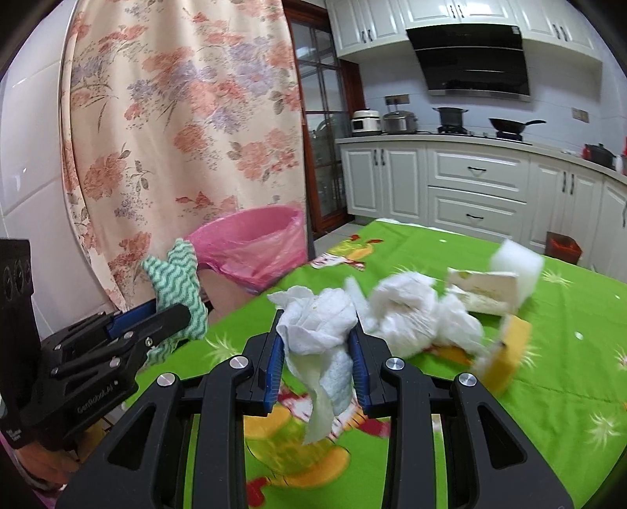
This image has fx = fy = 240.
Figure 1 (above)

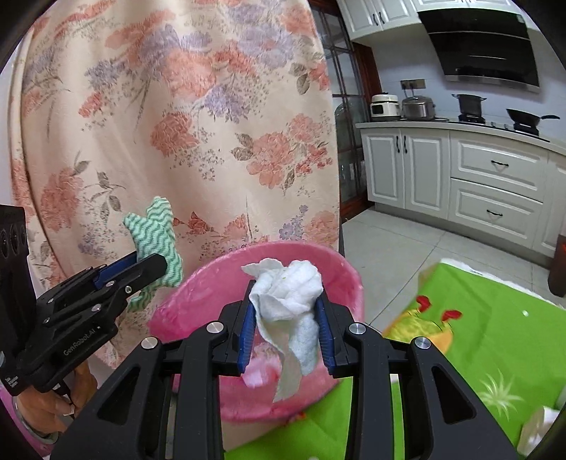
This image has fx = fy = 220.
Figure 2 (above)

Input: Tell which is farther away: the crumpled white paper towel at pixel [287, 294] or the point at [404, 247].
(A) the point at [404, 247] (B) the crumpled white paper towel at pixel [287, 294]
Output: A
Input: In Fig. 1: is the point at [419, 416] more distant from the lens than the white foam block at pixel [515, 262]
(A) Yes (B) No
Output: B
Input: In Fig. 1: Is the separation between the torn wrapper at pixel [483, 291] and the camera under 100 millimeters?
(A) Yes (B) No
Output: B
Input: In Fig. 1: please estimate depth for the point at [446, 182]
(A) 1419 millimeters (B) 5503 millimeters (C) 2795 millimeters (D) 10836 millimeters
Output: A
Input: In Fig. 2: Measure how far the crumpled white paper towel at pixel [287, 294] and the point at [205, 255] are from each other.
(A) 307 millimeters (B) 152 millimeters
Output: A
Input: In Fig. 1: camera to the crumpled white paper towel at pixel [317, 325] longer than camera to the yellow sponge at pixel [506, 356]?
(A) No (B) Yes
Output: A
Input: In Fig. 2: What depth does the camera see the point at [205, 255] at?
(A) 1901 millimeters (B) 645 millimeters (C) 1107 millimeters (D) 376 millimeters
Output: D
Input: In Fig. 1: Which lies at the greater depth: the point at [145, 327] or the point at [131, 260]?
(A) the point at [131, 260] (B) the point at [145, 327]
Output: A
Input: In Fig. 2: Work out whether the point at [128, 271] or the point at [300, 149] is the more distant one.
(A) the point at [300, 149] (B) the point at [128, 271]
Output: A
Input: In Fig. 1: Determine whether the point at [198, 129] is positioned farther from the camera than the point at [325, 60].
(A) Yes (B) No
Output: B
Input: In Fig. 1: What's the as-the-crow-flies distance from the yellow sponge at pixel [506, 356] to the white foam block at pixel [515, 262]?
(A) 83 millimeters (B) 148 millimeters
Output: B
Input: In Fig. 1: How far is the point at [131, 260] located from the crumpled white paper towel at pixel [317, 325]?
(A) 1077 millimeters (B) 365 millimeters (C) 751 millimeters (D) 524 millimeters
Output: D
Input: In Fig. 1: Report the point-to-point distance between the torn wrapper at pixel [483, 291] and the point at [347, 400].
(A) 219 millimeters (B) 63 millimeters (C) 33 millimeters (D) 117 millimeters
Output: A
